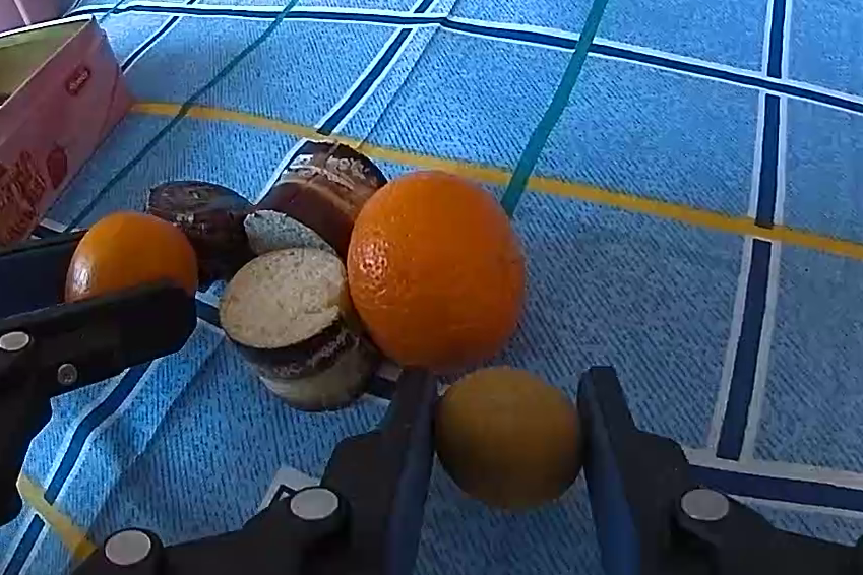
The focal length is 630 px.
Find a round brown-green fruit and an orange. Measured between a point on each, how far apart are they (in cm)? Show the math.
Round brown-green fruit: at (507, 434), depth ≈ 10.1 cm
Orange: at (434, 254), depth ≈ 13.0 cm
Gap in the image plane ≈ 3.3 cm
Depth gap = 13.0 - 10.1 = 2.9 cm
Total distance = sqrt(gap in the image plane^2 + depth gap^2) = sqrt(3.3^2 + 2.9^2) = 4.4 cm
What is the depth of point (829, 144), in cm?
19.7
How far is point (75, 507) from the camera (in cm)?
12.1
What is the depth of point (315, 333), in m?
0.128
